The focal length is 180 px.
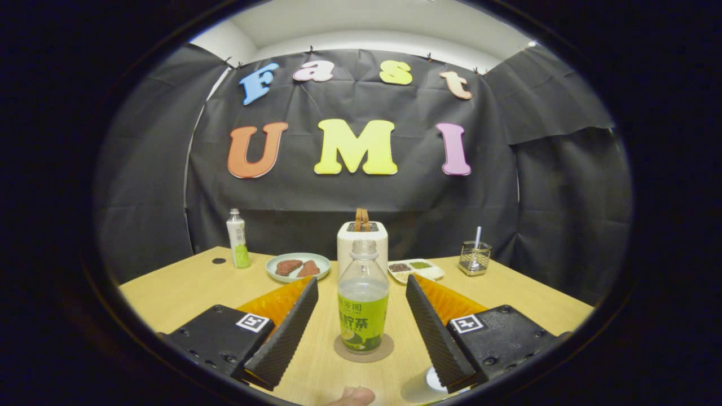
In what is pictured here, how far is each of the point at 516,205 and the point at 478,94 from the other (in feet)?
2.693

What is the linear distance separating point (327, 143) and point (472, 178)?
27.30 inches

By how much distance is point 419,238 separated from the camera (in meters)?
0.742

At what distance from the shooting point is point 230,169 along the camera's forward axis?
0.649m

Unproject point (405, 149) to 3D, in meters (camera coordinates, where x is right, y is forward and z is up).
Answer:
(0.172, 0.742, 0.284)

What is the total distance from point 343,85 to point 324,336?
3.575 ft

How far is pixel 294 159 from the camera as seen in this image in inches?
27.34

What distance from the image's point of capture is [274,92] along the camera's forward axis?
68.2 cm

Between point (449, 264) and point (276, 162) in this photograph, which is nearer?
point (449, 264)

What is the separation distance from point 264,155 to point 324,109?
0.368 meters

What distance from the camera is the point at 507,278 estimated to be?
388mm

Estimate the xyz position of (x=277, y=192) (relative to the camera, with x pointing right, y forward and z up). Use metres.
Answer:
(-0.364, 0.682, 0.070)

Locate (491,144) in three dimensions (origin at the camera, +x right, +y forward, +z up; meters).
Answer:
(0.690, 0.764, 0.396)

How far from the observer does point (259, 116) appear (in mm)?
675

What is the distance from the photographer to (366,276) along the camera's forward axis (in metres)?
0.185

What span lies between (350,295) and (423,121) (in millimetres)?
863

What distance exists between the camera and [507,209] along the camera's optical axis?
76.6cm

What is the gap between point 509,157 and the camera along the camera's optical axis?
0.755m

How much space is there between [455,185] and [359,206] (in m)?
0.449

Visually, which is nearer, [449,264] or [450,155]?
[449,264]
